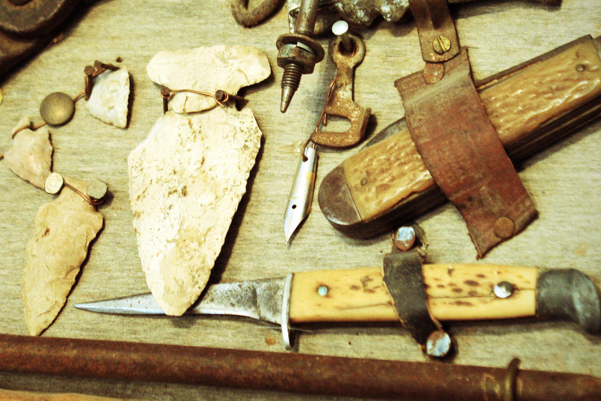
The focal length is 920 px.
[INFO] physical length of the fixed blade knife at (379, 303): 137mm.
